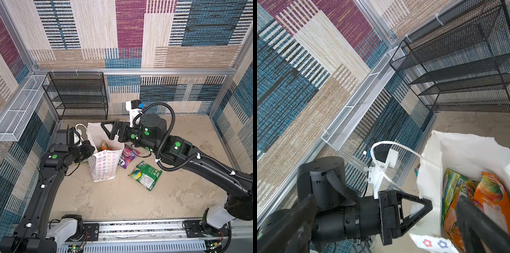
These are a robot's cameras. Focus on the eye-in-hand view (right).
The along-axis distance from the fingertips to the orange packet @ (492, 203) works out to 13.3 centimeters.
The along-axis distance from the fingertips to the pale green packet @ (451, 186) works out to 20.3 centimeters.
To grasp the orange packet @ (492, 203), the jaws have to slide right.
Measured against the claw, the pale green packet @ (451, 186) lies right.
